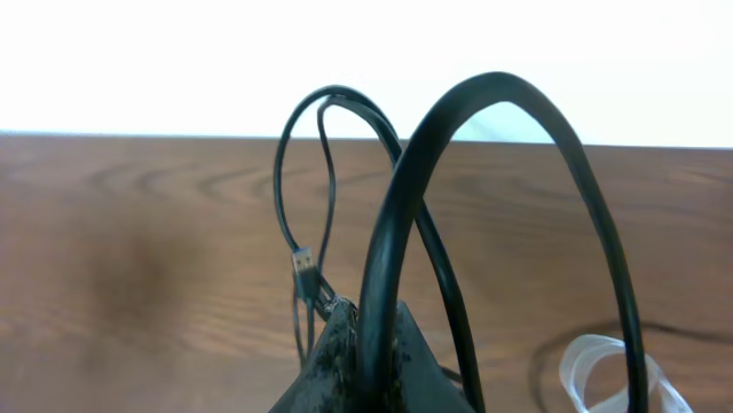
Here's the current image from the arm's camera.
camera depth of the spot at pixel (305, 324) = 49.4 cm
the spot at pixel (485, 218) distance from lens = 54.4 cm
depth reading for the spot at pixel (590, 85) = 48.3 cm
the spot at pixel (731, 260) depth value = 48.7 cm
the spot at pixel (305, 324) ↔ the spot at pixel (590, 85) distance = 48.9 cm
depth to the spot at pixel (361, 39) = 45.3 cm
